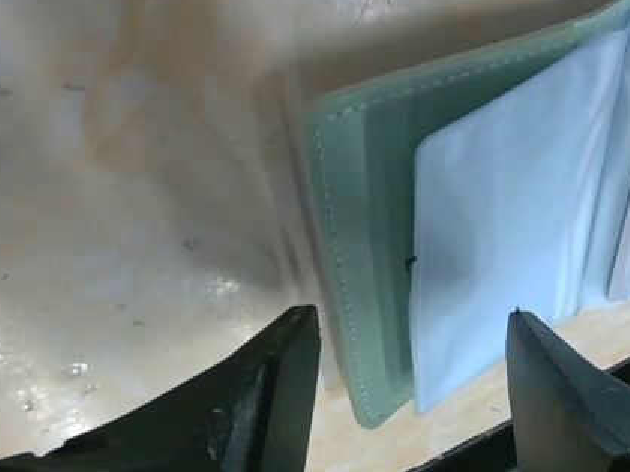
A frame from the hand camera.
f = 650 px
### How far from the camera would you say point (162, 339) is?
15.1 centimeters.

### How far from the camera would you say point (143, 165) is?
12.4 centimeters.

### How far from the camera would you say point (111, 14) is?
10.6 centimeters.

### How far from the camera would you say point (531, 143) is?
14.1 centimeters.

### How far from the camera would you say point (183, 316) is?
15.0 centimeters.

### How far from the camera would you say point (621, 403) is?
8.6 centimeters.

